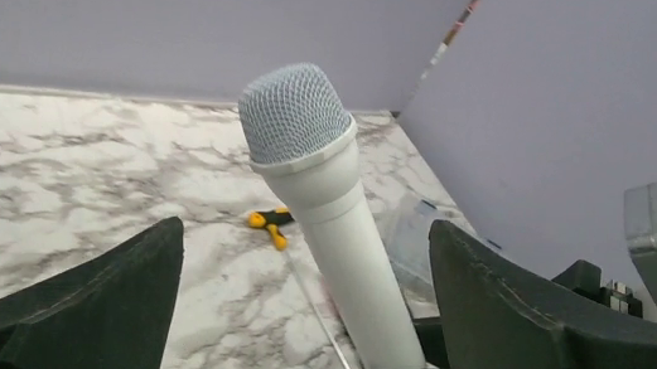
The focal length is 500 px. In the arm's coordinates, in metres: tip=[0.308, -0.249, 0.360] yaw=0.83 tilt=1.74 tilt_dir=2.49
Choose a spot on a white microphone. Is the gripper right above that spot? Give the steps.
White microphone: pixel (300, 131)
Where the gripper would land: below the image
Offset right in the image ~ -0.002 m
Offset up in the image ~ 0.058 m
Image right, in the arm's axes = (cos(yaw), sin(yaw)) = (cos(0.83), sin(0.83)) = (0.675, 0.738)
Image up, in the arm's axes = (-sin(yaw), cos(yaw)) = (-0.738, 0.675)
Move = offset right * image right + offset up * image up = -0.002 * (0.675, 0.738) + 0.058 * (-0.738, 0.675) = (-0.044, 0.038) m
Goal = tip + move = (0.308, -0.249) + (-0.044, 0.038) = (0.264, -0.211) m
Distance to move = sqrt((-0.044)**2 + 0.038**2) = 0.058 m
Lined up (within 0.02 m)? 0.058 >= 0.02, so no
